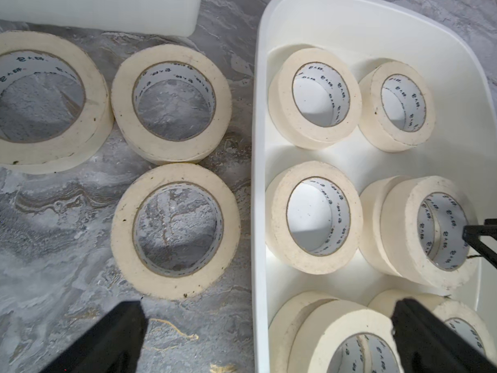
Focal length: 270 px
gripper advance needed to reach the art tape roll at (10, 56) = 0.188 meters
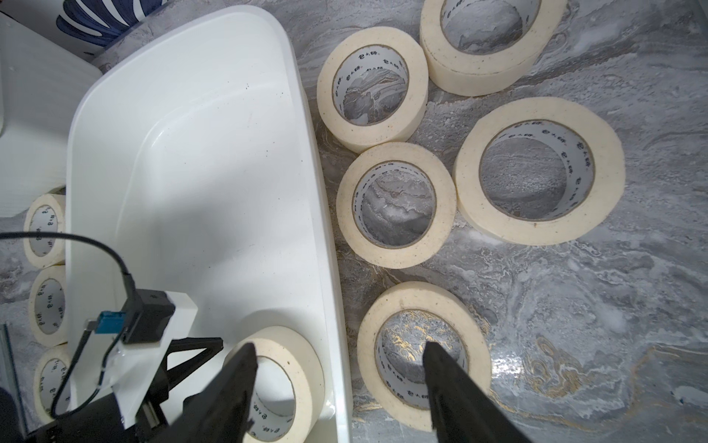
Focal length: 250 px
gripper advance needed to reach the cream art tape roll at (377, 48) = 0.244 meters
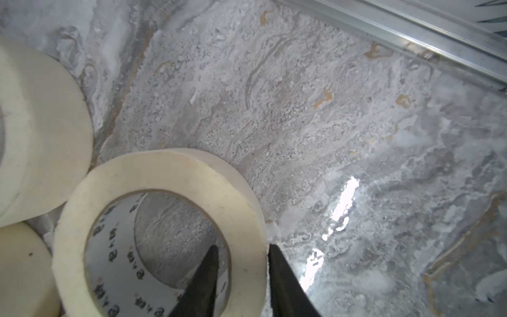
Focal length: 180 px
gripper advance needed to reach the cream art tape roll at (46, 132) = 0.034 meters
